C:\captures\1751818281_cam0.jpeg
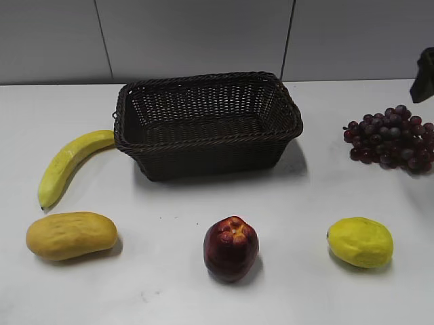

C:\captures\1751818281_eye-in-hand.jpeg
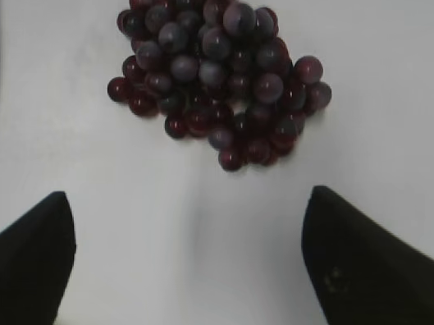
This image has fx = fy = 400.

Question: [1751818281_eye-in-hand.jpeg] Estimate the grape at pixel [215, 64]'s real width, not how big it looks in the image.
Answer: 0.6 in

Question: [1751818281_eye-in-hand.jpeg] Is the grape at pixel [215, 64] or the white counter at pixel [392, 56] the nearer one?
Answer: the grape

